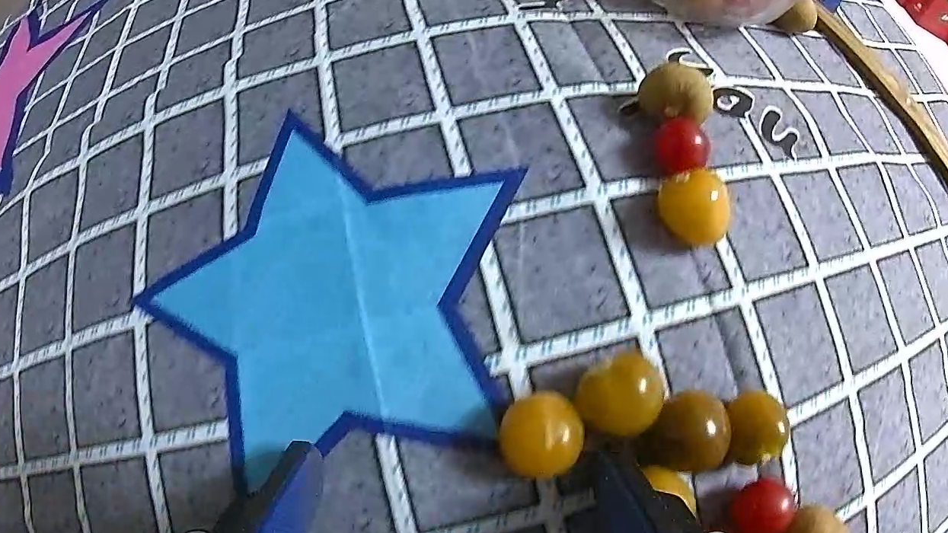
Is the yellow cherry tomato at (543, 429) too wide to fit in the gripper, which opens to 5.1 cm?
Nope
Which side is the yellow cherry tomato at (543, 429) on compared to the blue star in the image, right or left?
Right
Say whether the blue star appears up or down from the yellow cherry tomato at (543, 429) in the image.
Up
